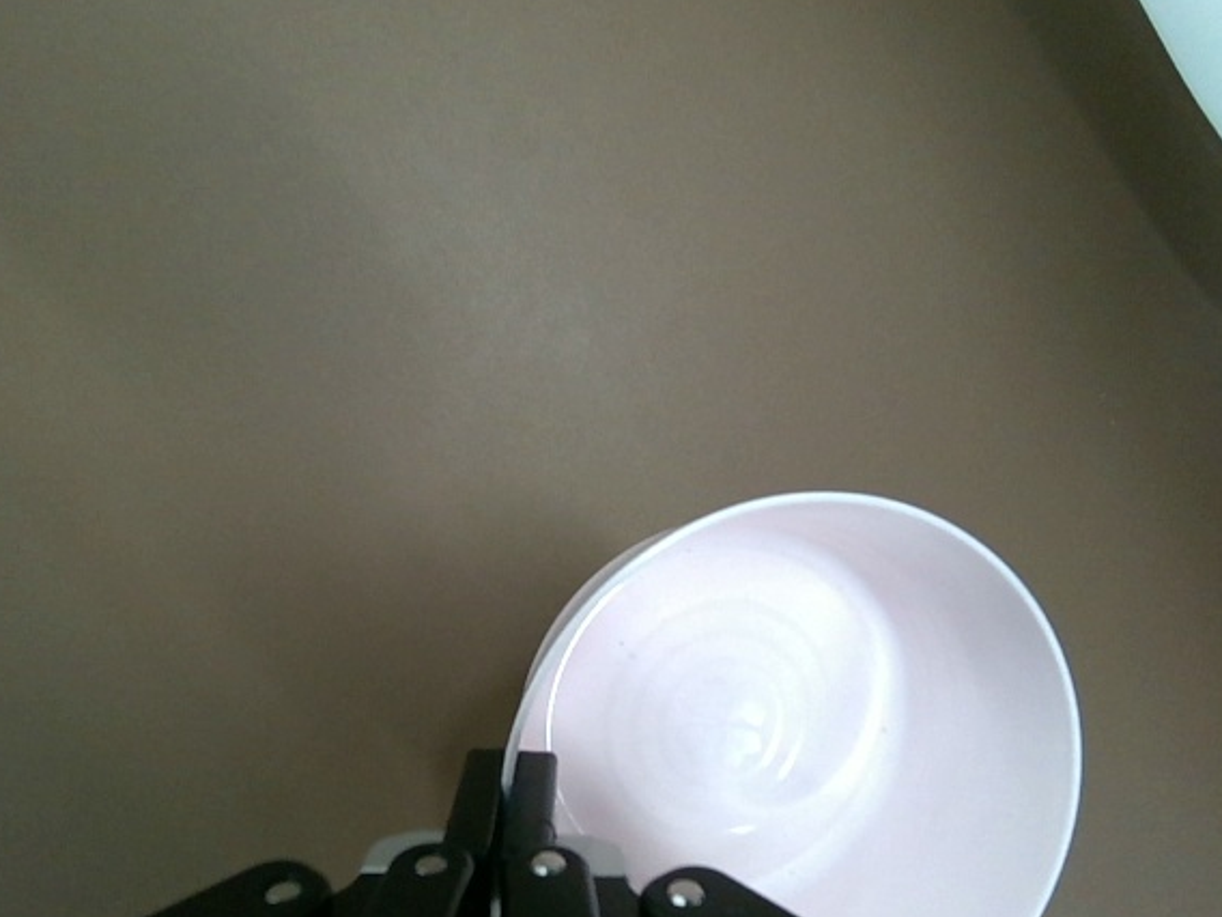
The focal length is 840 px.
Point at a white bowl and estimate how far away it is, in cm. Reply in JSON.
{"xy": [805, 696], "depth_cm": 20.6}
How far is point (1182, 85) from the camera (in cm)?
40.1
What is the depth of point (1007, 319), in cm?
39.8
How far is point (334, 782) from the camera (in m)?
0.37
